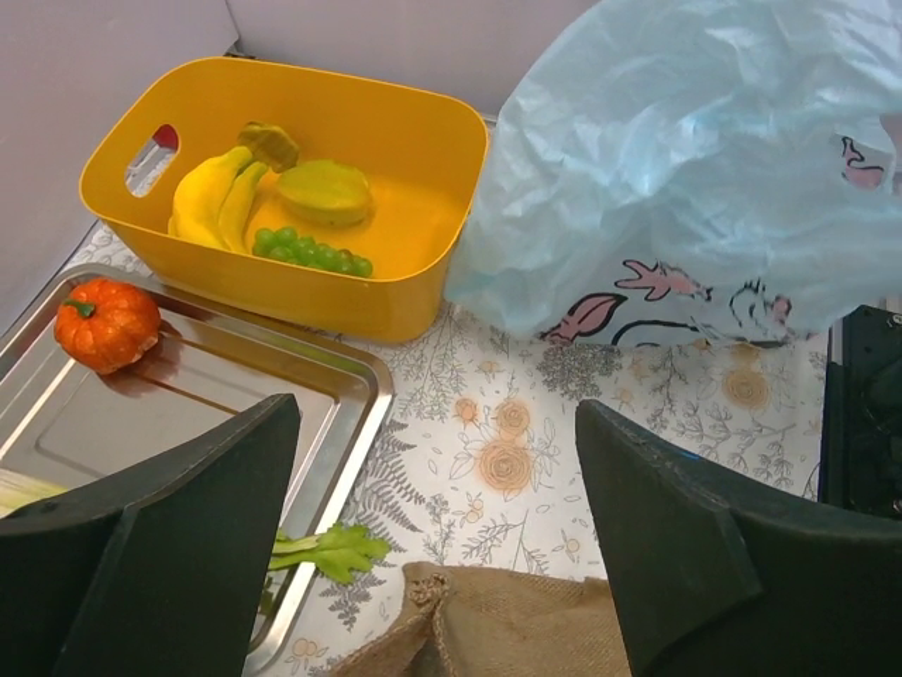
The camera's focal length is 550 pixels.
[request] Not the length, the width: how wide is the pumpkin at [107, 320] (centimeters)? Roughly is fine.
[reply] 7 cm, roughly.
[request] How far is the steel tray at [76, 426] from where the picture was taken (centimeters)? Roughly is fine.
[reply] Approximately 46 cm.
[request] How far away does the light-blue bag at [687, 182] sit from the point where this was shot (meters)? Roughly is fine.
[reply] Roughly 0.29 m.
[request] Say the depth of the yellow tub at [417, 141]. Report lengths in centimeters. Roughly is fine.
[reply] It's roughly 53 cm from the lens.
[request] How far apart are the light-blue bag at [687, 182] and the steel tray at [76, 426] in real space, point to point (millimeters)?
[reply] Somewhere around 490 mm.
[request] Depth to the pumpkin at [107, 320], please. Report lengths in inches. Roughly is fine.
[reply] About 18 in from the camera.
